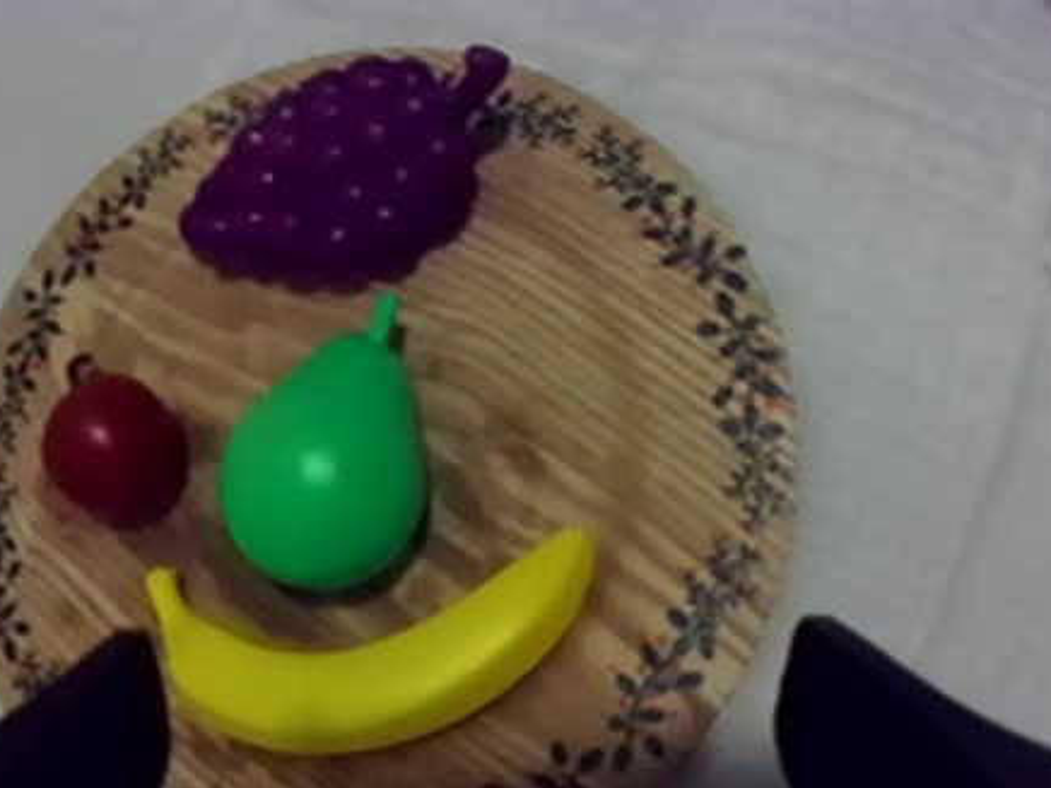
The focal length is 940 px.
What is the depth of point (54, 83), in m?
0.418
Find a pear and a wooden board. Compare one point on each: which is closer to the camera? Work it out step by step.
Pear: at (321, 473), depth ≈ 27.3 cm
Wooden board: at (596, 362), depth ≈ 32.3 cm
Comparison: 27.3 < 32.3
Closer to the camera: pear
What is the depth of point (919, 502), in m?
0.292
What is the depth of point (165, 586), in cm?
32.2
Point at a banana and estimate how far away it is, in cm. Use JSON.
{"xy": [350, 700], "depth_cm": 27.6}
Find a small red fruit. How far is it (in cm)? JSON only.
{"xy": [114, 434], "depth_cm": 30.8}
